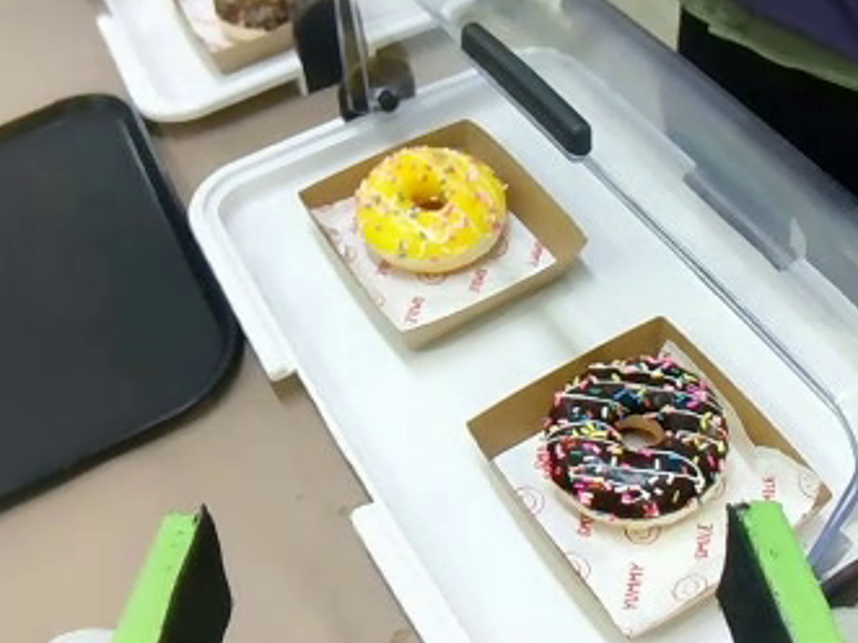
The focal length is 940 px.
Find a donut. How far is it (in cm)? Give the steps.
Location: (431, 206)
Opposite edges: (356, 211), (506, 211)
Span in the image = 506 - 356 = 150 px
Actual span: about 9.3 cm
Depth = focal length * actual span / span in the image = 940 * 9.3 / 150 = 58.3 cm
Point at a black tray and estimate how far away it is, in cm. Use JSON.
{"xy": [40, 315], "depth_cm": 56.4}
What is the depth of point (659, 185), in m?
0.407
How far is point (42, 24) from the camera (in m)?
0.808
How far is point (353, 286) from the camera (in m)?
0.569
